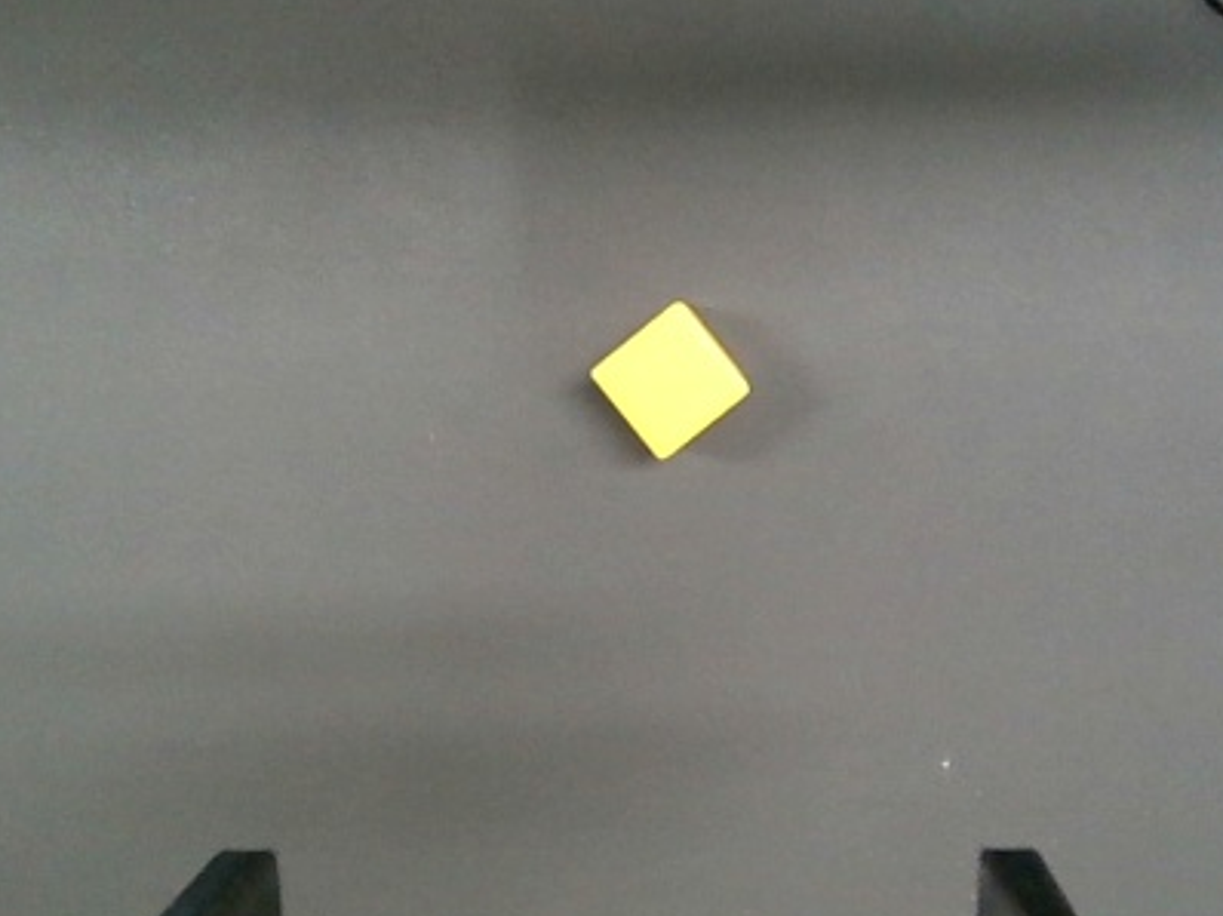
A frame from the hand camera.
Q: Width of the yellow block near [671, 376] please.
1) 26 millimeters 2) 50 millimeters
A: 2
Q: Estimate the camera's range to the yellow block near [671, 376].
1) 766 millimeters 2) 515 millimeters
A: 2
